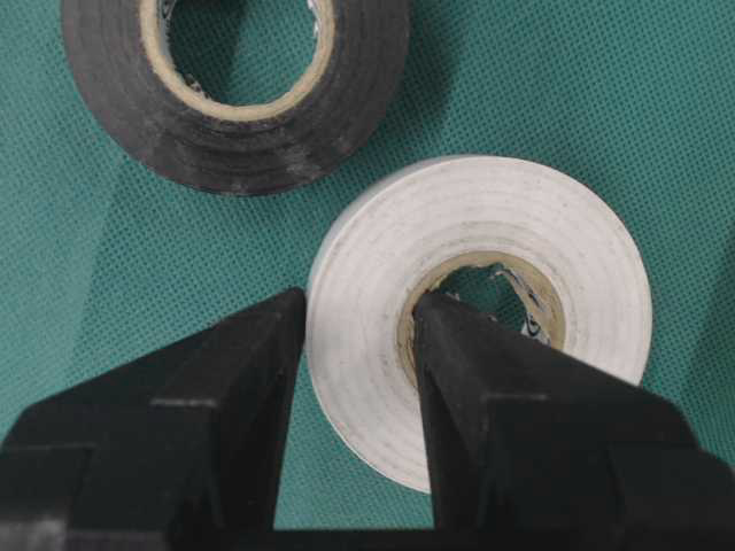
How much distance separates the camera from the white tape roll at 505,219? It's about 14.9 cm away.
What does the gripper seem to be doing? It seems to be grasping one side of the white tape roll, either to pick it up or to put it down.
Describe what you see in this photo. Two rolls of tape, one white and one black, lie on a green woven-textured surface. Two dark gripper fingers reach in from the bottom, with one at the white roll's outer edge and the other over its central hole. The black roll is partly cut off at the top of the view.
Judging by depth only, is the spot at pixel 534,233 nearer to the viewer than the spot at pixel 495,494? Nope
Which one is more in the foreground, the spot at pixel 191,347 or the spot at pixel 706,70? Going with the spot at pixel 191,347.
Using depth, how far is the white tape roll at 505,219 from the spot at pixel 592,269? It comes to 2.1 cm.
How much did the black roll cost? The photo can't show what the black roll cost.
